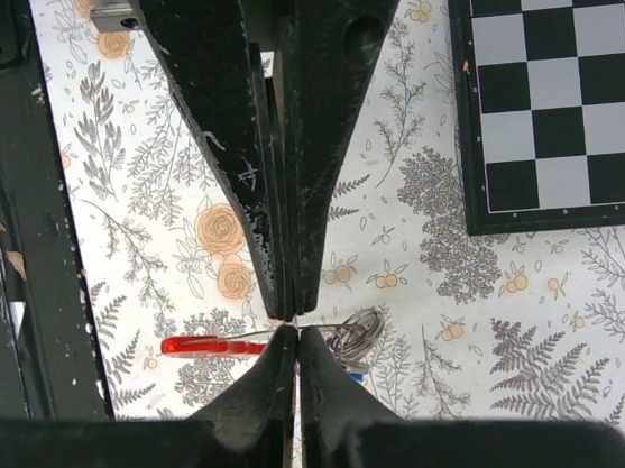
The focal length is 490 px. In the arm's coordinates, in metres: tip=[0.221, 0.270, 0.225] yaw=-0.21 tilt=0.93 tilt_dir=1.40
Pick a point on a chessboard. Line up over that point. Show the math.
Chessboard: pixel (615, 89)
Going straight down, the gripper lands at: (318, 314)
Error right in the picture ≈ 0.213 m
Error up in the picture ≈ 0.158 m
Picture right, in the arm's axes = (cos(yaw), sin(yaw)) = (cos(-0.21), sin(-0.21)) = (0.978, -0.208)
Picture up, in the arm's axes = (-sin(yaw), cos(yaw)) = (0.208, 0.978)
Move = error right * picture right + error up * picture up = 0.213 * (0.978, -0.208) + 0.158 * (0.208, 0.978) = (0.241, 0.110) m
Goal = tip + move = (0.221, 0.270) + (0.241, 0.110) = (0.462, 0.380) m
Length of the move = sqrt(0.241^2 + 0.110^2) = 0.265 m
Lined up already (within 0.02 m)? 0.265 >= 0.02, so no
